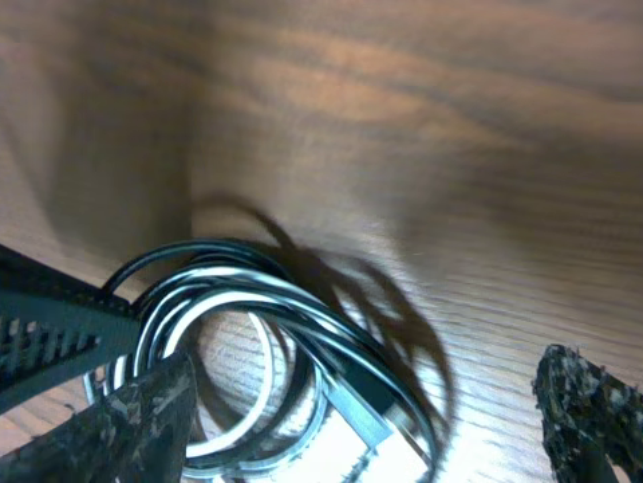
How far is point (366, 153) from me, looking through this camera? [inches] Tell me briefly.
I'd estimate 6.6 inches.
Estimate the camera's range to point (91, 177). [inches] Tell me briefly.
It's about 8.7 inches away.
Roughly how far is point (529, 74) from point (91, 177) in the actual scene? [inches] Tell me briefly.
That's roughly 7.9 inches.
